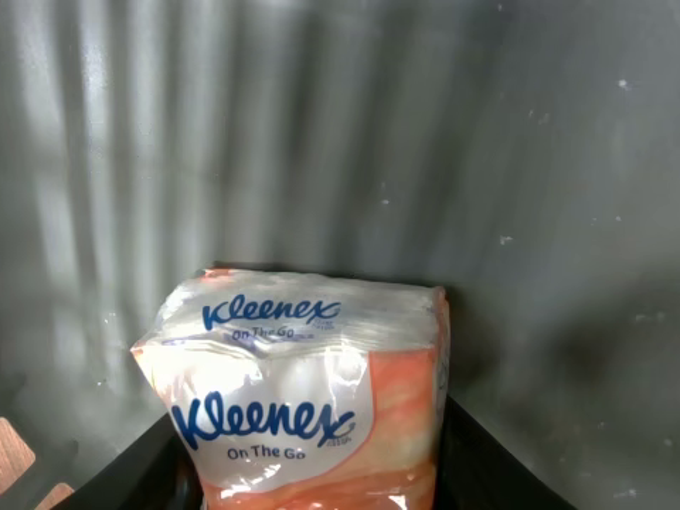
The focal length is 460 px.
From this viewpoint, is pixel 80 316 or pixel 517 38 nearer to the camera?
pixel 517 38

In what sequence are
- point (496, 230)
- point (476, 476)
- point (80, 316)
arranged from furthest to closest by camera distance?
point (80, 316) > point (496, 230) > point (476, 476)

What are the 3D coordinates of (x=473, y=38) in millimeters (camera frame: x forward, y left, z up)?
(72, -21, 34)

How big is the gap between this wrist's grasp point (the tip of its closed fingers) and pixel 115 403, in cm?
6.6

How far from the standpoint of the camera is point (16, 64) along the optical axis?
0.09 m

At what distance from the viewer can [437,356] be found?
7.1 cm

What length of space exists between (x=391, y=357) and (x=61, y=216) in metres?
0.08

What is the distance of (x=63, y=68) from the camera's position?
87mm

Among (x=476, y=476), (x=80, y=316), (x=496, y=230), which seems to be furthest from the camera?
(x=80, y=316)

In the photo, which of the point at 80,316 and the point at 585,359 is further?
the point at 80,316

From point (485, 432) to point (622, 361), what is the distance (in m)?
0.04

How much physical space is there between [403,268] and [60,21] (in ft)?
0.26

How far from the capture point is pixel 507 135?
77 mm

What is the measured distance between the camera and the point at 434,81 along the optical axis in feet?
0.25

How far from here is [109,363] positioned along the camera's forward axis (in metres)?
0.12

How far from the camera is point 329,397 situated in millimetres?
68

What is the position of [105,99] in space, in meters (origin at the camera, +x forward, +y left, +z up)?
(0.089, 0.047, 0.031)

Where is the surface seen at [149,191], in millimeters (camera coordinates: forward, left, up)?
(96, 41, 13)

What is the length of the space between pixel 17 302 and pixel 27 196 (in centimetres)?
2.8

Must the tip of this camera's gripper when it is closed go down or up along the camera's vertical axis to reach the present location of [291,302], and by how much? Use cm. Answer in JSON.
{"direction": "up", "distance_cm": 2.6}

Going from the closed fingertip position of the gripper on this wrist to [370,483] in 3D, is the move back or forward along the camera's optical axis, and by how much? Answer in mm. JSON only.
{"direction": "back", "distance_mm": 23}

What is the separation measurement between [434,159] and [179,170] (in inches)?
1.99

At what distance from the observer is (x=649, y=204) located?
77mm

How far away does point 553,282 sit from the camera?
0.09 m

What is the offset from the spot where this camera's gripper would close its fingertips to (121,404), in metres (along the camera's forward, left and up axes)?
(0.031, 0.056, -0.008)

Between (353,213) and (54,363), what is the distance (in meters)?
0.09

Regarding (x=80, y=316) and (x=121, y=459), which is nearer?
(x=121, y=459)
